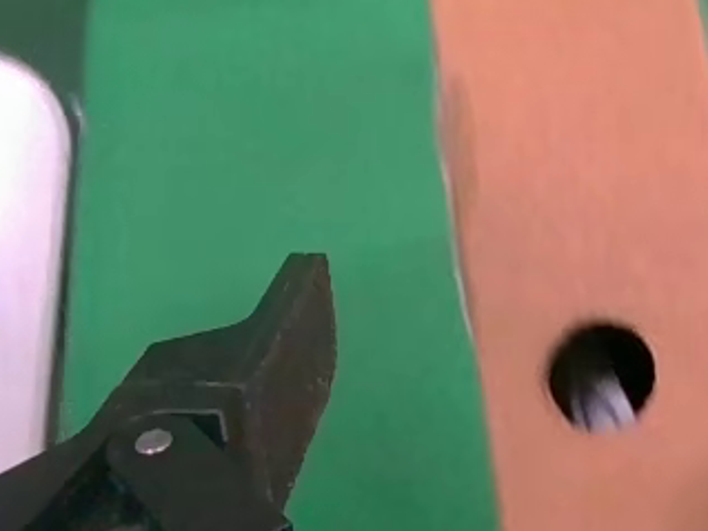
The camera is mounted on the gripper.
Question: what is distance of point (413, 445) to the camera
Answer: 16.2 inches.

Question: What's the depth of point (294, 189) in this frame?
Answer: Maybe 17.8 inches.

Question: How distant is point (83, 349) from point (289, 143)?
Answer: approx 5.0 inches

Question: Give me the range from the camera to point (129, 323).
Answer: 18.0 inches or so.

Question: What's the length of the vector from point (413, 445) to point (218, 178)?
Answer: About 5.9 inches, straight-line.

